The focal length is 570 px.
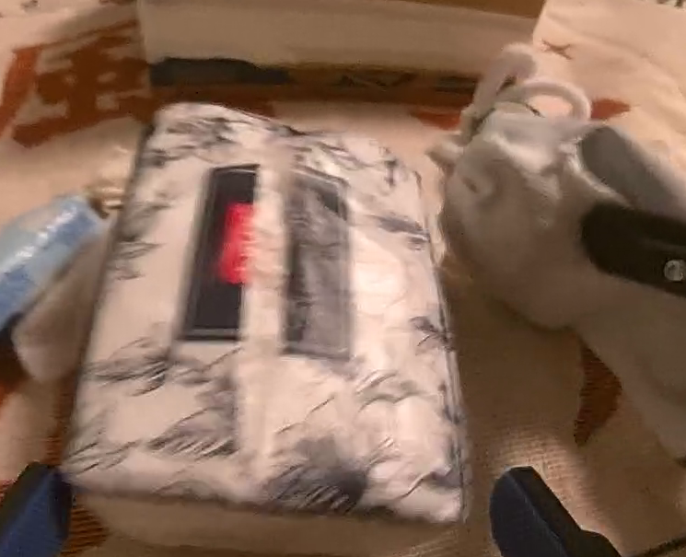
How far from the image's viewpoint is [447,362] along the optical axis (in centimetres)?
12.8

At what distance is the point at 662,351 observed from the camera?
0.146m

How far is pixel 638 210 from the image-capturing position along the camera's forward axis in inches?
5.36

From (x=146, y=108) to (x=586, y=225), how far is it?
0.233m

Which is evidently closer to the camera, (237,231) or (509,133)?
(237,231)

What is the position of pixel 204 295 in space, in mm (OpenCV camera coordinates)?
(-28, 3, 114)

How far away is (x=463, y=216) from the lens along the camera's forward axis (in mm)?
159

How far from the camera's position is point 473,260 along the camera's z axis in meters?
0.166

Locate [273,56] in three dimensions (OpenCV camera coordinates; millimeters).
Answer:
(-33, -112, 271)

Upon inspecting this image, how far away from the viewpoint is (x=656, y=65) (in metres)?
0.337

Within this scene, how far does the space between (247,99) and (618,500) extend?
25.5 centimetres

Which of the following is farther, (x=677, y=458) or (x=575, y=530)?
(x=677, y=458)

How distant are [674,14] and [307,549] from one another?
472mm

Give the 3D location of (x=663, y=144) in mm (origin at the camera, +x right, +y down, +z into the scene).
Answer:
(191, -81, 292)

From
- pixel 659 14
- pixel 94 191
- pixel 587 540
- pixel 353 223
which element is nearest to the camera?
pixel 587 540

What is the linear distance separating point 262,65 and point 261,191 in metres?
0.167

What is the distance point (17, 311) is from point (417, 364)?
4.86 inches

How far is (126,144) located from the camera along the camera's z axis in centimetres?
26.1

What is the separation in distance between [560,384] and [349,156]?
101 millimetres

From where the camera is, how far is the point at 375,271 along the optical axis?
0.434ft

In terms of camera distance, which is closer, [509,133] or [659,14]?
[509,133]

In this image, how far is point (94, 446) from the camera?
9.3 centimetres

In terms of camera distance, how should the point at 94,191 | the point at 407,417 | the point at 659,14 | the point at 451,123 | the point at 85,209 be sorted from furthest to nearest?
the point at 659,14, the point at 451,123, the point at 94,191, the point at 85,209, the point at 407,417
